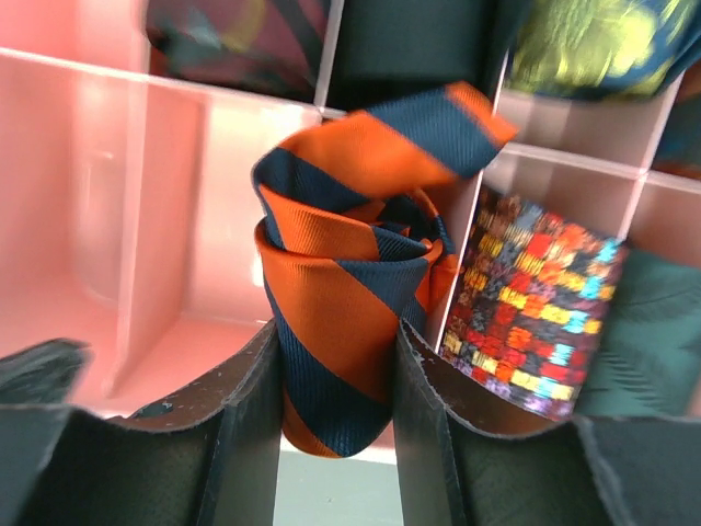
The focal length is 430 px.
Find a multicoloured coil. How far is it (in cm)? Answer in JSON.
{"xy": [537, 318], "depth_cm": 14.8}
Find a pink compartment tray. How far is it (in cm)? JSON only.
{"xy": [165, 230], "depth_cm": 18.4}
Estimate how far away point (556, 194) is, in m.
0.211
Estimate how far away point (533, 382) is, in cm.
15.3
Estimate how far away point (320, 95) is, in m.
0.142
